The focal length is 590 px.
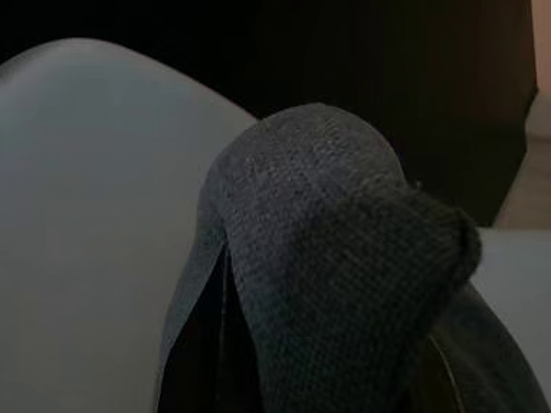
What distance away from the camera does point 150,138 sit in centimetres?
36.1

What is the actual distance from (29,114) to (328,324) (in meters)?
0.292

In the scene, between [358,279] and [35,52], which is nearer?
[358,279]

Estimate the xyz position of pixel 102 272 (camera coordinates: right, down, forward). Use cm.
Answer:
(-9.9, 3.7, 33.2)

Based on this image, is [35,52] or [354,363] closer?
[354,363]

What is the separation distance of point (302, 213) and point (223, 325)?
0.017 metres

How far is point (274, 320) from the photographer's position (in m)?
0.065

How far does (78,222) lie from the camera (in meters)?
0.325

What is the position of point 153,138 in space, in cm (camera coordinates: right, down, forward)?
(-7.7, -4.3, 36.3)

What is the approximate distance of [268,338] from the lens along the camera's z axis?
6.6cm

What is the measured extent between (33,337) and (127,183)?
0.103 m

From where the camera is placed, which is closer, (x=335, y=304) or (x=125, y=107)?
(x=335, y=304)

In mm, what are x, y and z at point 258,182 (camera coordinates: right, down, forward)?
(-2, -3, 76)

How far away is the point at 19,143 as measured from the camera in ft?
1.003

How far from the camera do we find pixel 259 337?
6.7 cm

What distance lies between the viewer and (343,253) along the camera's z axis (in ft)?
0.204

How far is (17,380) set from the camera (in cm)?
28.4

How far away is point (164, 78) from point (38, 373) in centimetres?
18.8

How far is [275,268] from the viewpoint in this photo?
0.214 ft

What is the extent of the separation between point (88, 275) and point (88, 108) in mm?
96
